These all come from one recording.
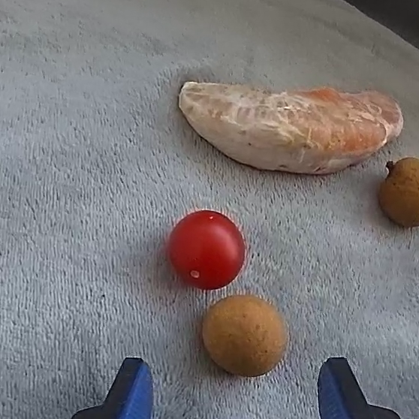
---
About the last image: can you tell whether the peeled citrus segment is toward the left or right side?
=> right
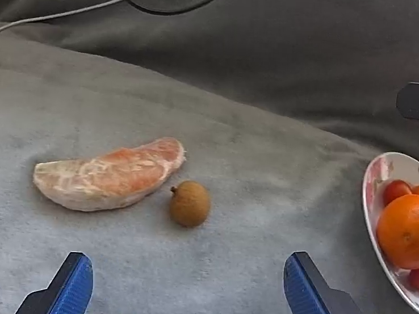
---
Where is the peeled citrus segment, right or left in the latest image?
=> left
